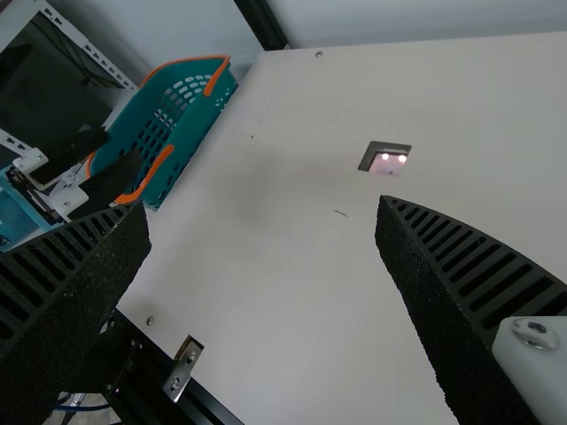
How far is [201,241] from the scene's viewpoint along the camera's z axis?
572 mm

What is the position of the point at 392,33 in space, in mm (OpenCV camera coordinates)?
(190, -313, 602)

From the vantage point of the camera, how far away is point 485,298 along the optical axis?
2.90 inches

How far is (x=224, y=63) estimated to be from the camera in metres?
0.718

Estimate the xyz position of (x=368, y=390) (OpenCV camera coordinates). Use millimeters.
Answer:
(87, 182, 353)

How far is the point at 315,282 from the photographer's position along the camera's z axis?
43.8 cm

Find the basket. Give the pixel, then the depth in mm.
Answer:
(182, 160), 678 mm

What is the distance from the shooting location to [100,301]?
91mm

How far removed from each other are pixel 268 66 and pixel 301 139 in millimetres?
241

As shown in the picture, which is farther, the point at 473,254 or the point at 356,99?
the point at 356,99

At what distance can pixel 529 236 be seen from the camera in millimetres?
347

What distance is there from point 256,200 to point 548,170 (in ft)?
1.240

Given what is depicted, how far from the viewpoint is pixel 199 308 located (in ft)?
1.665

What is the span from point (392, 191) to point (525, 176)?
143mm

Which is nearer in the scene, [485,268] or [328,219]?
[485,268]

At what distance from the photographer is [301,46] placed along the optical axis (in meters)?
0.737

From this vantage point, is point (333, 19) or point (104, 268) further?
point (333, 19)

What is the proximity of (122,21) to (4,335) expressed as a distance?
122.3 centimetres
